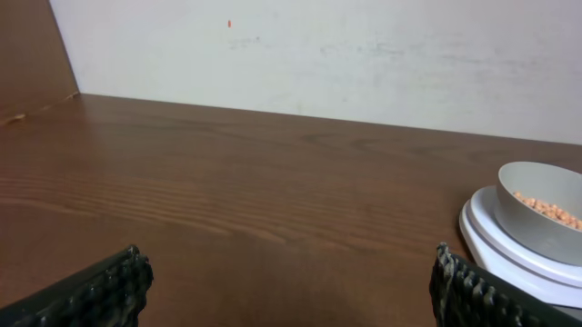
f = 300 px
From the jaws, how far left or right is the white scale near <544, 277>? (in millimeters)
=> 229 millimeters right
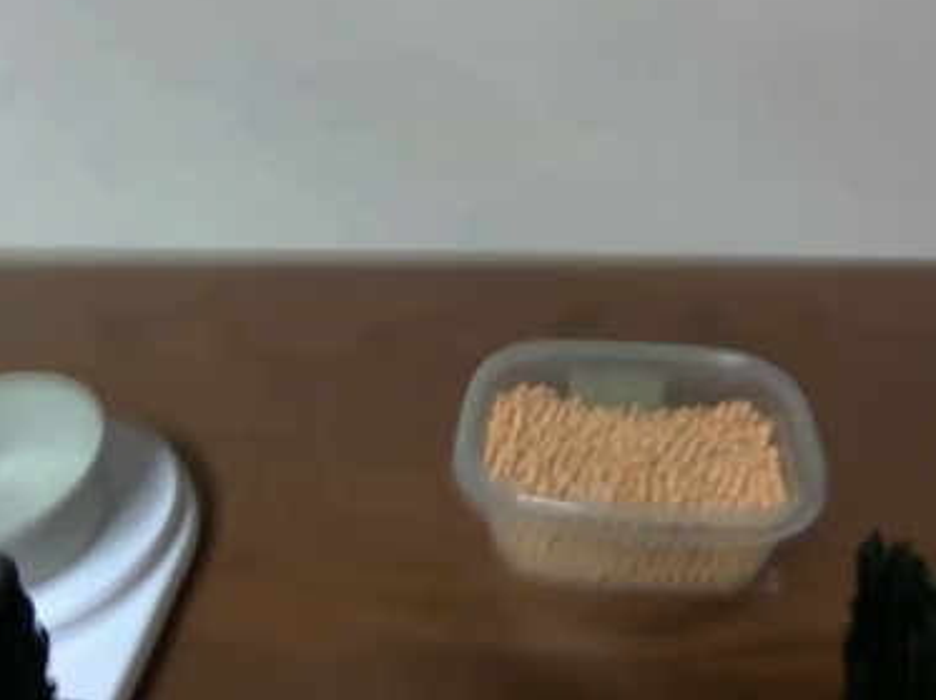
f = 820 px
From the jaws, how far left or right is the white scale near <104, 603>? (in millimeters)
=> 147 millimeters left
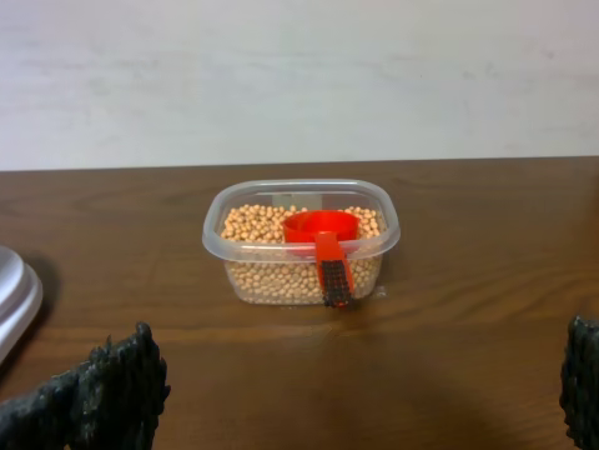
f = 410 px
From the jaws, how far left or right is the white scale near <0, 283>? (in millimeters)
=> 279 millimeters left
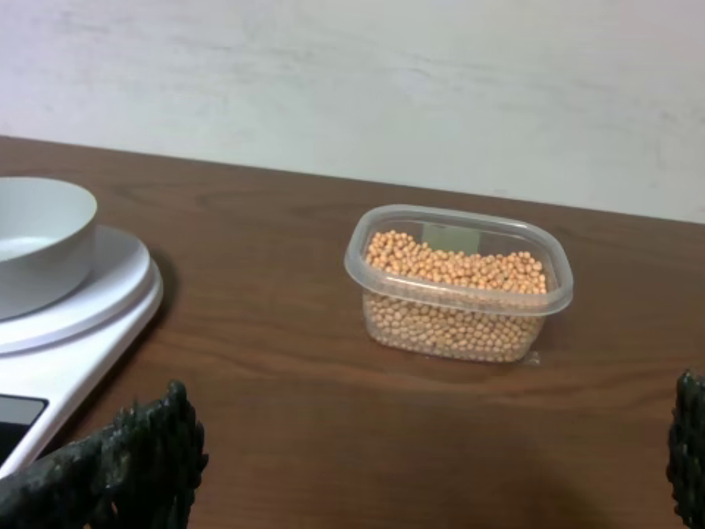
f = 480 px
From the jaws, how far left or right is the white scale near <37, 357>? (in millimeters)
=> 229 millimeters left
